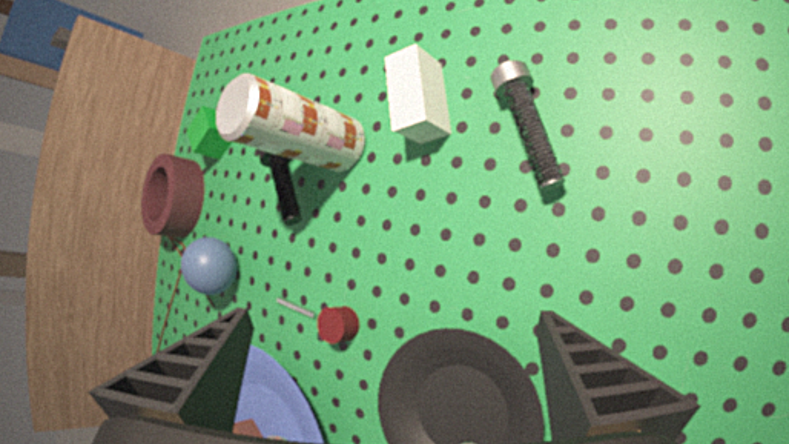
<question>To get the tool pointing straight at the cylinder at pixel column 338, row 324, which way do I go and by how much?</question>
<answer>Left by 6.5 centimetres / down by 18.7 centimetres</answer>
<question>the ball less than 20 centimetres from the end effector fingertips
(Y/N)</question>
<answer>N</answer>
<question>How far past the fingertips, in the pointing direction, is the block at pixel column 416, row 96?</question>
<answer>Around 23.9 centimetres</answer>
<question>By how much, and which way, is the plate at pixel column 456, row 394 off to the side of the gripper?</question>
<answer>Right by 3.4 centimetres</answer>
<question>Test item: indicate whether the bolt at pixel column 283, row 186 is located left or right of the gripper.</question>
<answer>Left</answer>
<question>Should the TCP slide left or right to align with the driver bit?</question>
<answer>Left</answer>
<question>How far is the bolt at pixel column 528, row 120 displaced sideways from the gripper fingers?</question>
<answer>Right by 8.3 centimetres</answer>
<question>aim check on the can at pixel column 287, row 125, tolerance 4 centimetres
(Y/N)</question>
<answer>N</answer>
